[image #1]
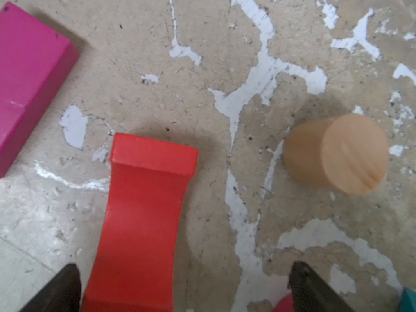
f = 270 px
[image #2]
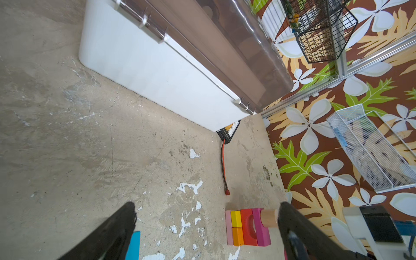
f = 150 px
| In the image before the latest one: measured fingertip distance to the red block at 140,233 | 0.021 meters |
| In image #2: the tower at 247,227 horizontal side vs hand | right |
